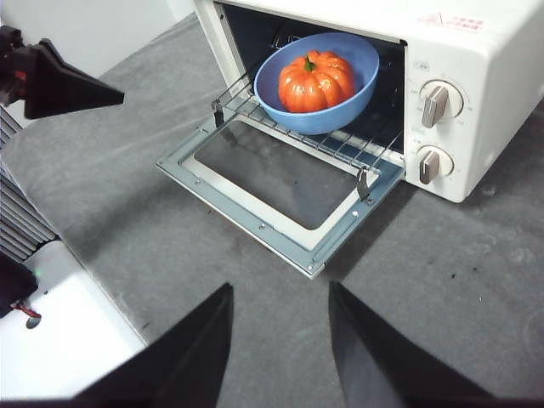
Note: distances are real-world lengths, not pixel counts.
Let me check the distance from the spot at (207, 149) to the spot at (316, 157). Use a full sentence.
The real-world distance between the spot at (207, 149) and the spot at (316, 157) is approximately 6.8 inches.

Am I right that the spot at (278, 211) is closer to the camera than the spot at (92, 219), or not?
Yes

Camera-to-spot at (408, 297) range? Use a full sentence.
The spot at (408, 297) appears at a camera distance of 14.8 inches.

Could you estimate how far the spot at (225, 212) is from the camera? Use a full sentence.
The photo places the spot at (225, 212) at a depth of 17.5 inches.

